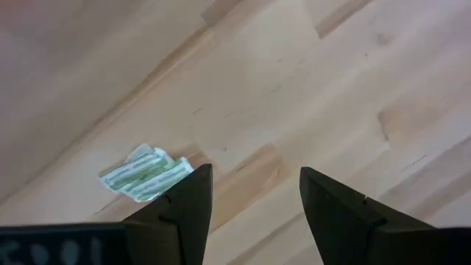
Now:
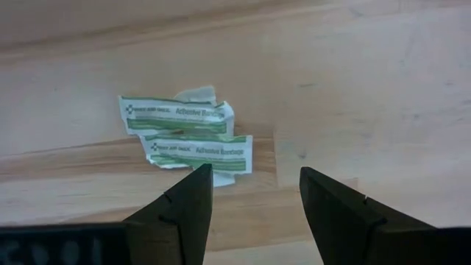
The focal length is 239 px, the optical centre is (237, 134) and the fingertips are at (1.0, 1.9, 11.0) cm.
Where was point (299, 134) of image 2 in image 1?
[213, 138]
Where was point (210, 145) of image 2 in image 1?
[164, 174]
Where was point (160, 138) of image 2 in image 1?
[135, 186]
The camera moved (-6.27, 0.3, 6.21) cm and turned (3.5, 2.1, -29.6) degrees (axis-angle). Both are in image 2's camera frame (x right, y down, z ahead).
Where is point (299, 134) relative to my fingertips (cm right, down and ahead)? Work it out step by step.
Match in image 1: (213, 138)
Lens distortion: small
Without the rotation = (213, 138) rotated by (-3.5, -2.1, 29.6) degrees = (202, 137)
Disparity in x = 202 - 299 = -97 px
Pixels from centre = 202 - 237 = -35 px
Depth = (focal length · move right - pixels from centre · move ahead) / disparity = (239 · (-6.27) - (-35) · 6.21) / (-97) = (-1498.53 - (-217.35)) / (-97) = -1281.18 / (-97) = 13.2 cm
Right of the camera = (x - centre x) · depth / focal length = (299 - 237) · 13.2 / 239 = 3.4 cm
Down from the camera = (y - centre y) · depth / focal length = (134 - 134) · 13.2 / 239 = 0.0 cm
Offset = (right, down, depth) - fingertips = (3.4, 0.0, 13.2) - (1.0, 1.9, 11.0) = (2.4, -1.9, 2.2) cm
Would the fingertips close on that exact spot? no
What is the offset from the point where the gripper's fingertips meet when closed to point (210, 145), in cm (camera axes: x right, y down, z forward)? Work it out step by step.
Match in image 1: (164, 174)
Lens distortion: small
Without the rotation = (164, 174) rotated by (-3.5, -2.1, 29.6) degrees = (140, 145)
Disparity in x = 140 - 210 = -70 px
Pixels from centre = 140 - 237 = -97 px
Depth = (focal length · move right - pixels from centre · move ahead) / disparity = (239 · (-6.27) - (-97) · 6.21) / (-70) = (-1498.53 - (-602.37)) / (-70) = -896.16 / (-70) = 12.8 cm
Right of the camera = (x - centre x) · depth / focal length = (210 - 237) · 12.8 / 239 = -1.4 cm
Down from the camera = (y - centre y) · depth / focal length = (145 - 134) · 12.8 / 239 = 0.6 cm
Offset = (right, down, depth) - fingertips = (-1.4, 0.6, 12.8) - (1.0, 1.9, 11.0) = (-2.4, -1.3, 1.8) cm
Would the fingertips close on that exact spot? no
